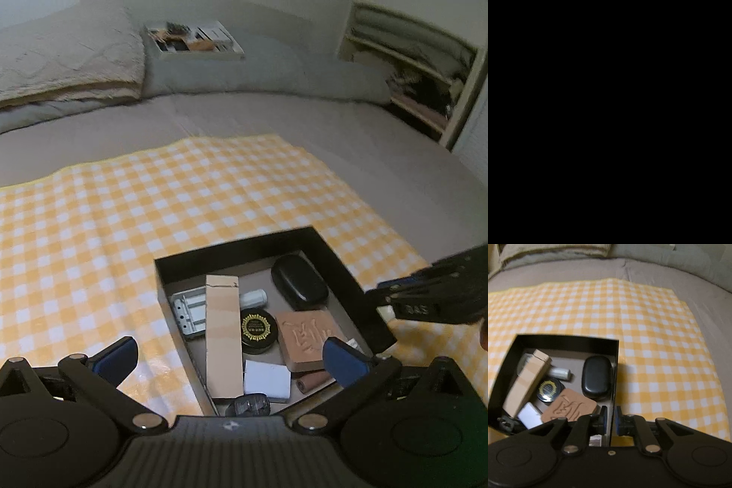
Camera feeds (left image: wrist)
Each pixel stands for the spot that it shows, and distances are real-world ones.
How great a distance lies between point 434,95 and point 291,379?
1.64 m

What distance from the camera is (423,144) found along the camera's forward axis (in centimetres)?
101.4

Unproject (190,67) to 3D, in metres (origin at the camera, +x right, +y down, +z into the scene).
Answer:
(-0.168, -0.600, 0.794)

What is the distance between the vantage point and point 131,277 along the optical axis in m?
0.32

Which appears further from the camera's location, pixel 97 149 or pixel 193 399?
pixel 97 149

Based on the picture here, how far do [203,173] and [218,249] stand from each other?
0.812 ft

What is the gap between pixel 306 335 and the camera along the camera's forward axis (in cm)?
27.6

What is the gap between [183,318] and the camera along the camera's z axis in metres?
0.28

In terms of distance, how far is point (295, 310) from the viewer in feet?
1.07

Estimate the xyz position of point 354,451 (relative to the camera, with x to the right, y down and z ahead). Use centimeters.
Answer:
(2.4, 4.3, 4.4)

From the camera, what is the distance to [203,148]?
546 millimetres

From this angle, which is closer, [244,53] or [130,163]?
[130,163]

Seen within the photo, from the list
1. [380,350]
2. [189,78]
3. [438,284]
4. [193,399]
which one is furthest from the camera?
[189,78]

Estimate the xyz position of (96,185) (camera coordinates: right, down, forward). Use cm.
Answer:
(-25.2, -10.7, 43.0)

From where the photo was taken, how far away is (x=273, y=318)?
0.29 meters

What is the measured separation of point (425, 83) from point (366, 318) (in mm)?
1615

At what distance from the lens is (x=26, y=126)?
1.883ft

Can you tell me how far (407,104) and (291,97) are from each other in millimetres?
724

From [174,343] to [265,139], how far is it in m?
0.55

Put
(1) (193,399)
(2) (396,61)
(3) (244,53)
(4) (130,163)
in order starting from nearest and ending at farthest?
(1) (193,399), (4) (130,163), (3) (244,53), (2) (396,61)

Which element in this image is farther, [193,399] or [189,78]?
[189,78]

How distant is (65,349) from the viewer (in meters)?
0.24

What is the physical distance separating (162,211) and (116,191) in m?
0.10
